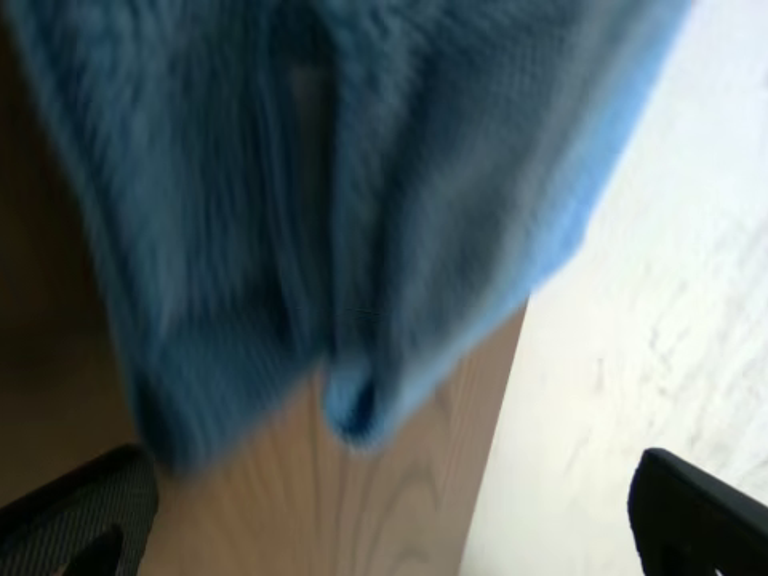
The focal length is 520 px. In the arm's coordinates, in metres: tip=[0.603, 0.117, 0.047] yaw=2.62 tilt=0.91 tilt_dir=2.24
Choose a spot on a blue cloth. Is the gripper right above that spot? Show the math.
Blue cloth: pixel (276, 271)
Where the gripper would land: (258, 370)
Gap right in the picture ~ 0.009 m
Gap up in the picture ~ 0.022 m
Picture right, in the arm's axes = (cos(yaw), sin(yaw)) = (cos(2.62), sin(2.62)) = (-0.867, 0.498)
Picture up, in the arm's axes = (-sin(yaw), cos(yaw)) = (-0.498, -0.867)
Move = gap right * picture right + gap up * picture up = 0.009 * (-0.867, 0.498) + 0.022 * (-0.498, -0.867) = (-0.019, -0.015) m
Goal = tip + move = (0.603, 0.117) + (-0.019, -0.015) = (0.584, 0.102) m
Distance to move = sqrt((-0.019)**2 + (-0.015)**2) = 0.024 m
Lined up (within 0.02 m)? 0.024 >= 0.02, so no
